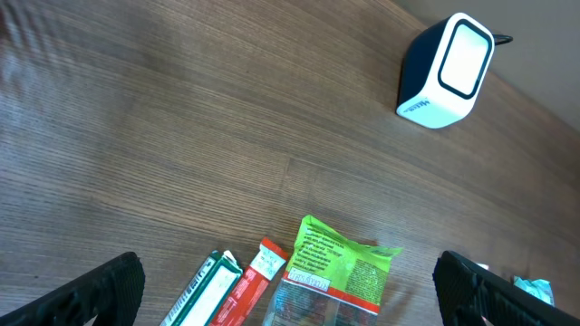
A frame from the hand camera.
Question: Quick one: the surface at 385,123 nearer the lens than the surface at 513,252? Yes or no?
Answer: yes

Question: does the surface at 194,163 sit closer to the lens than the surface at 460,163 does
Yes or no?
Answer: yes

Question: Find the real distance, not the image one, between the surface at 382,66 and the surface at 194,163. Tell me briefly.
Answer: I'd say 28.8 cm.

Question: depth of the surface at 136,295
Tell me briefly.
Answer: Somewhere near 9.2 cm.

